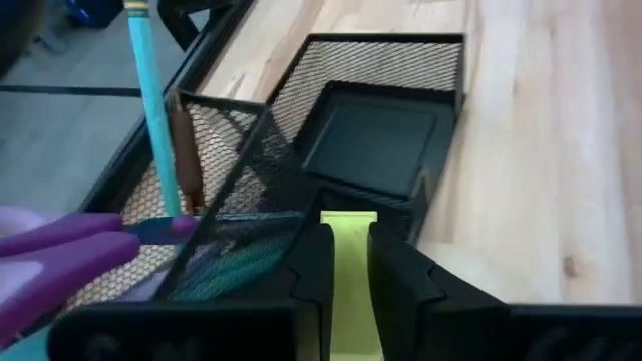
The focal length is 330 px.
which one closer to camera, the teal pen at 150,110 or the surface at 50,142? The teal pen at 150,110.
